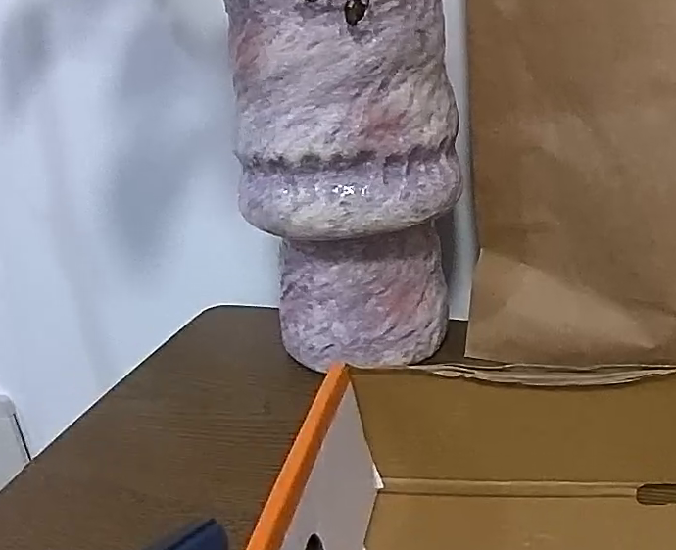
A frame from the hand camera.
Prompt: What is the distance between the camera and the spot at column 214, row 340 (centimeters)? Roughly is fine.
Response: 52 centimetres.

Prompt: What is the Euclidean distance between the spot at column 430, row 462 and the spot at column 669, row 500 (centimeters)? Roughly is fine.
Response: 11 centimetres.

Prompt: From where this photo was taken, how far away is the spot at column 430, row 462 (centimeters)? Roughly is fine.
Response: 33 centimetres.

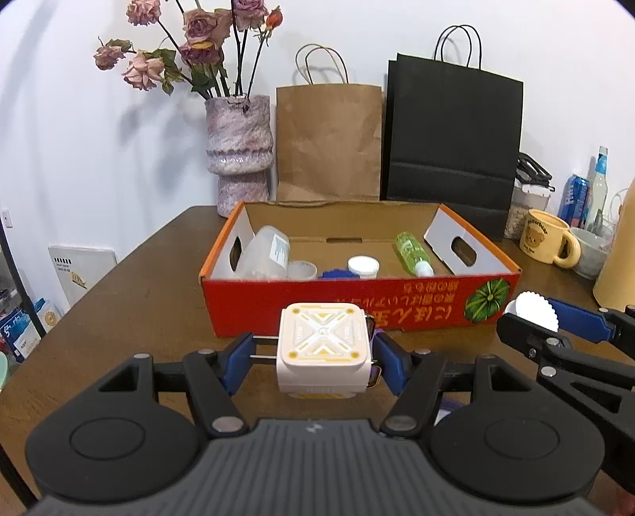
Prompt: What is the distance between the camera and the spot at column 420, row 52 (centimeters)? Roughly is fine.
Response: 46 centimetres.

Prompt: What is the Euclidean distance between the spot at column 408, row 290 and the spot at column 537, row 144 (centimeters)? Roughly is fine.
Response: 60 centimetres.

Prompt: From where this photo was taken, how far away is the spot at column 408, row 290 (centimeters)? Roughly is fine.
Response: 26 centimetres.

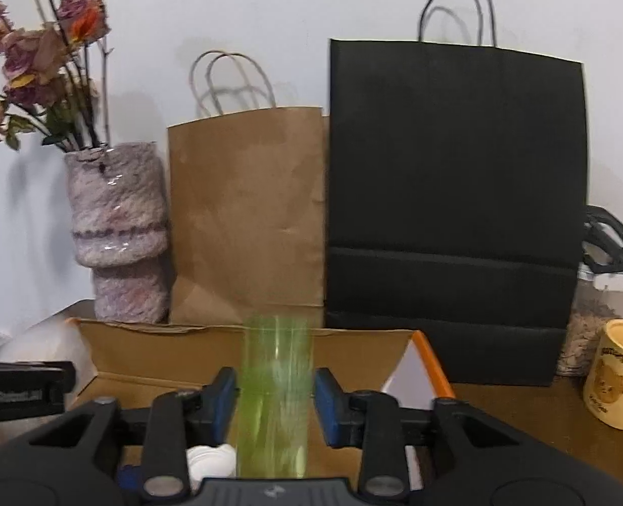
Prompt: What is the distance between the camera and the spot at column 177, row 77 (centimeters)? Roughly is fine.
Response: 46 centimetres.

Prompt: What is the Euclidean distance between the spot at column 398, row 471 and the spot at column 381, row 74 (centimeters)? Roughly is fine.
Response: 33 centimetres.

Prompt: From where this photo was taken, how far away is the spot at column 381, row 74 (centimeters)? Roughly is fine.
Response: 31 centimetres.

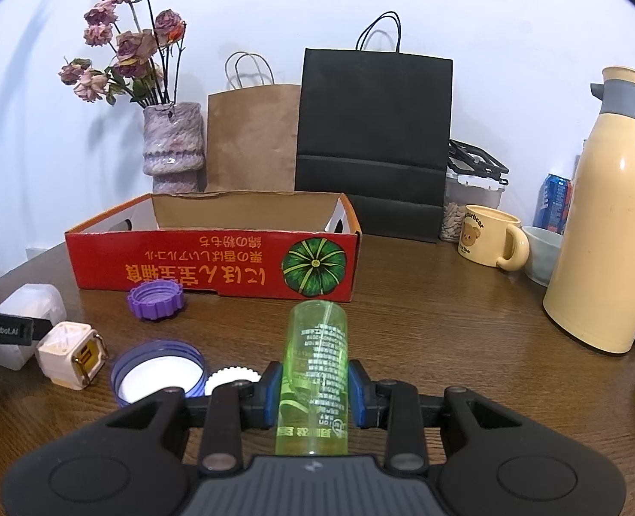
Prompt: What is the distance between the camera and the spot at column 510, row 116 (centimeters)? Roughly is fine.
Response: 53 centimetres.

Prompt: What is the Euclidean distance between the spot at column 510, row 116 and the spot at column 543, row 335 (centimeters)? Roughly is fine.
Response: 49 centimetres.

Prompt: From where this photo was taken, how far away is the spot at column 201, row 77 (centimeters)? Roughly is fine.
Response: 61 centimetres.

